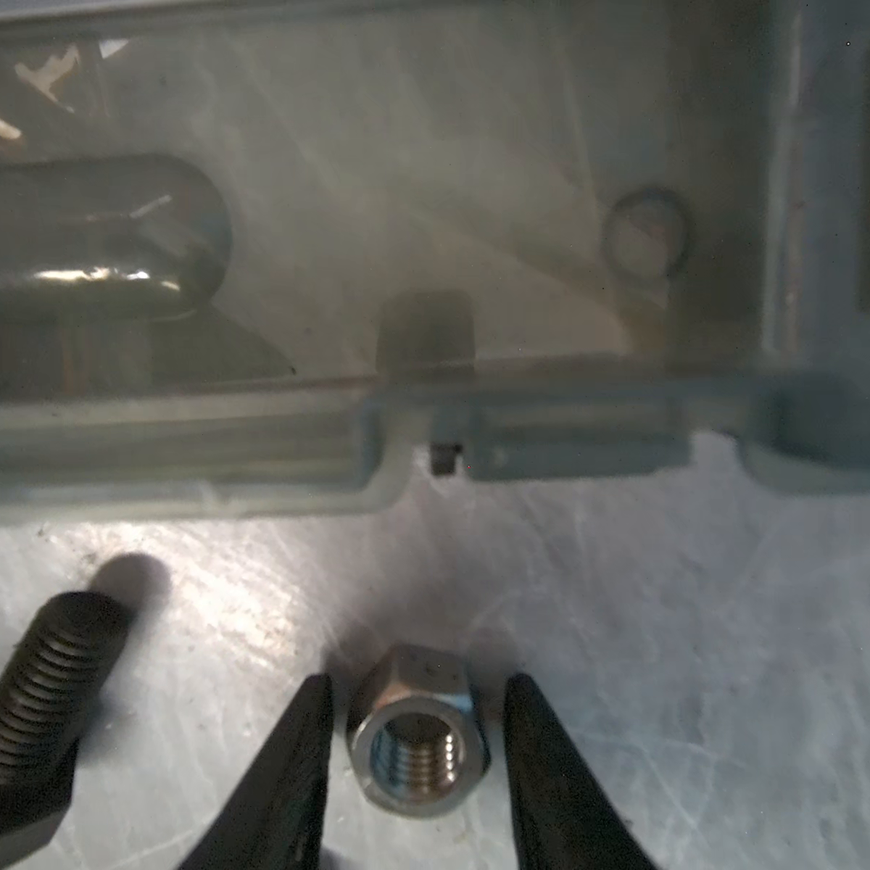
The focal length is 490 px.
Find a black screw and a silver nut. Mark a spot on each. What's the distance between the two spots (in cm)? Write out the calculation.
Black screw: pixel (31, 716), depth ≈ 8.4 cm
Silver nut: pixel (415, 742), depth ≈ 9.4 cm
Offset in the image plane ≈ 6.7 cm
Depth offset = 9.4 − 8.4 = 1.0 cm
Straight-line distance = √(offset in the image plane² + depth offset²) = √(6.7² + 1.0²) = 6.8 cm
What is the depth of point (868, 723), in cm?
9.7
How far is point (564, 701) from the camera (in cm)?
9.7
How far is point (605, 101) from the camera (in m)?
0.080
